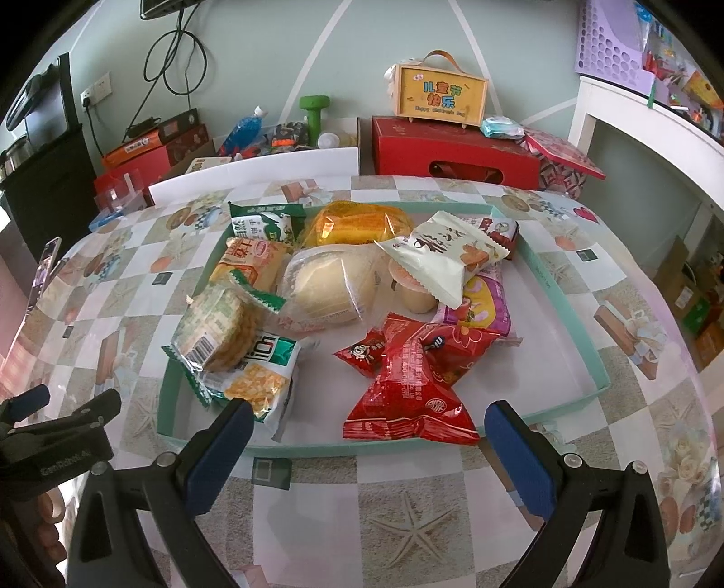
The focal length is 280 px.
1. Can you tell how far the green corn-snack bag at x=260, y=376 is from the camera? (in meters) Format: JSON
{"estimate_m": 0.148}
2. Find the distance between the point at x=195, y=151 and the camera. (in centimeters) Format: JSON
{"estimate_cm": 50.9}
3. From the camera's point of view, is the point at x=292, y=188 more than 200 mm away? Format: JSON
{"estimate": true}
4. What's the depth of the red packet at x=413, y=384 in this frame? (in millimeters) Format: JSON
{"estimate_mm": 121}
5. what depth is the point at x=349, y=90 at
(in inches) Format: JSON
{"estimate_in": 20.3}
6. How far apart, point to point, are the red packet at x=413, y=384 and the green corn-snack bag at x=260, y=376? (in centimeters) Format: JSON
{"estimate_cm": 8.6}
